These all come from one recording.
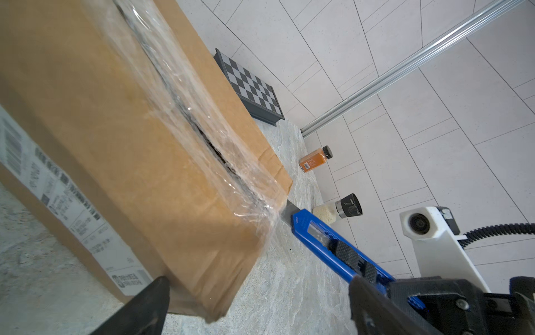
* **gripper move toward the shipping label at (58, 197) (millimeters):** left 107, up 34 and forward 26
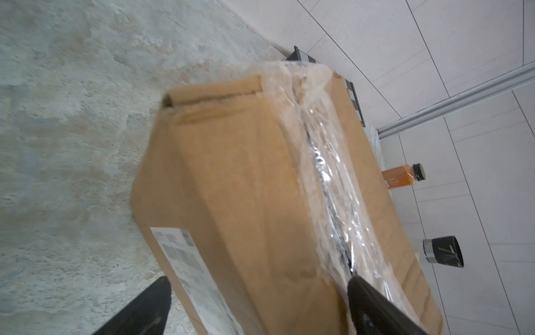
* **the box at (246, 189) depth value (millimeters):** 73
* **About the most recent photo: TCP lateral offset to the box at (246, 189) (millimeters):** left 4
